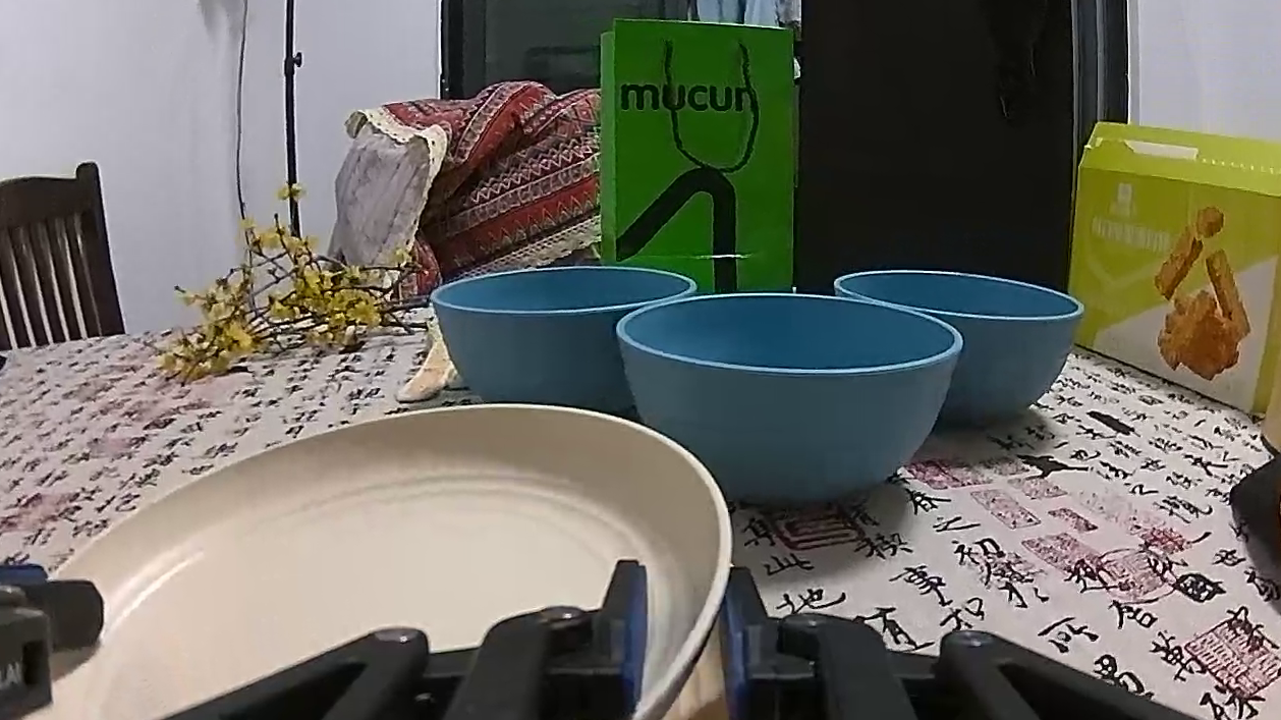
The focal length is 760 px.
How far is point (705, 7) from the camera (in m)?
2.600
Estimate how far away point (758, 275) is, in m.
0.730
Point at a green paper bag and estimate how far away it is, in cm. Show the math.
Location: (701, 159)
Endpoints: (601, 155), (797, 157)
Size in pixels = sqrt((797 - 601)^2 + (157 - 155)^2) = 196 px
Physical size: about 18.5 cm
Distance = focal length * physical size / size in pixels = 760 * 18.5 / 196 = 71.7 cm
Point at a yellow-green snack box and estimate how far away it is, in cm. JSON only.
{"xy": [1179, 261], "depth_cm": 48.5}
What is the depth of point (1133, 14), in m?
2.223
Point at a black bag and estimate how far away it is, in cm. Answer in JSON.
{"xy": [935, 128], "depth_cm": 62.6}
